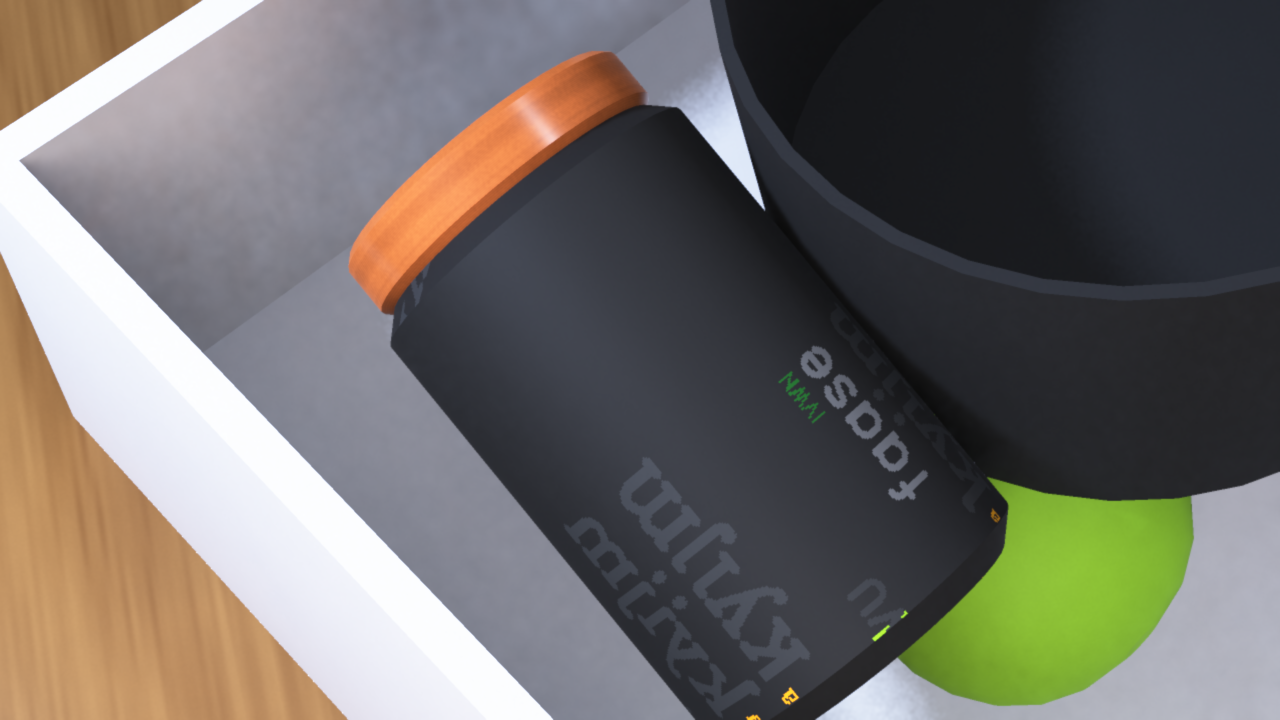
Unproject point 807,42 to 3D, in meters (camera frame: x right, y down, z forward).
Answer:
(0.041, -0.078, 0.503)

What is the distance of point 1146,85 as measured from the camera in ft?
1.64

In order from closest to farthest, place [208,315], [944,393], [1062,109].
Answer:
[944,393] → [1062,109] → [208,315]

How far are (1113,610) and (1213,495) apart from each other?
0.10 meters

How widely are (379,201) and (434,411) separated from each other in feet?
0.21

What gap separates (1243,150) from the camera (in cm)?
48.6

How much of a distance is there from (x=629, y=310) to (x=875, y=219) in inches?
1.99

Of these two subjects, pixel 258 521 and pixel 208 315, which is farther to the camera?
pixel 208 315

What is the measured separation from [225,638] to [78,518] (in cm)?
5.4

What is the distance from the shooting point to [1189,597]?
1.767ft

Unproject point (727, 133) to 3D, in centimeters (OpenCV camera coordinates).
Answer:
(2.6, -6.7, 61.0)

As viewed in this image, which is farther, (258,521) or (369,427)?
(369,427)

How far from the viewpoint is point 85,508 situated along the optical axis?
546 millimetres

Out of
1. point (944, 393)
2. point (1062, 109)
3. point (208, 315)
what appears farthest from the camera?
point (208, 315)

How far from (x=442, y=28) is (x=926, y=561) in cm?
22.2

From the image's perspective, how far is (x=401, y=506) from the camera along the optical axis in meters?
0.55

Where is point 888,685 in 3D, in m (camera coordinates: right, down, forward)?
(0.063, 0.083, 0.524)

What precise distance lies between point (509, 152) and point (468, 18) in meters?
0.16

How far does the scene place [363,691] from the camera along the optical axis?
47.8 centimetres

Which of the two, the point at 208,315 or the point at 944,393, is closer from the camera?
the point at 944,393

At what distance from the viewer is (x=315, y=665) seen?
507mm

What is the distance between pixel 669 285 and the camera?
40.0 centimetres

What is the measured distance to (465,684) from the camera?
397 millimetres
